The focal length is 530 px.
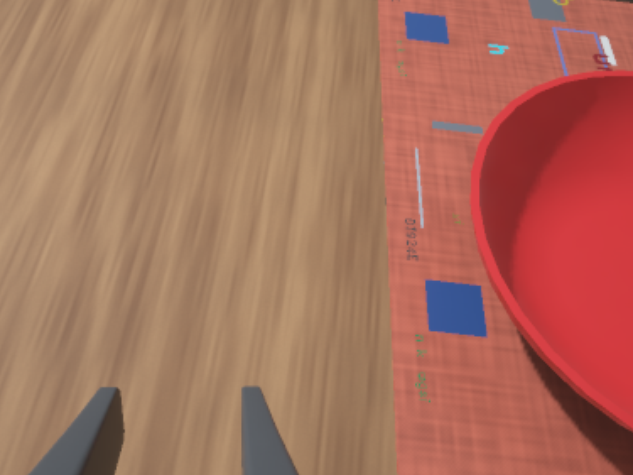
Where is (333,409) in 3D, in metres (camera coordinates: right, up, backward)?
(0.005, -0.057, -0.171)

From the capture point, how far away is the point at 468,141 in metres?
0.253

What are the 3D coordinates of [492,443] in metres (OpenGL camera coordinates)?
(0.056, -0.068, -0.176)

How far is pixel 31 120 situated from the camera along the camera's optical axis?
0.702 feet

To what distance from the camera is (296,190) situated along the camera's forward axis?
22.0cm

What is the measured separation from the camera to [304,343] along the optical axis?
0.598 ft

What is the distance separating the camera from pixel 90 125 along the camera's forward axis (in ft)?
0.716

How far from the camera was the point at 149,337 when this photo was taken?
172 millimetres

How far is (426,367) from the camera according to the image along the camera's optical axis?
0.186 metres

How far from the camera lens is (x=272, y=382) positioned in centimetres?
17.2

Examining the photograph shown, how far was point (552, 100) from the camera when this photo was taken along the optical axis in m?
0.230

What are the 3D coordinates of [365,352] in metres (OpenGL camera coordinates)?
(0.016, -0.041, -0.185)
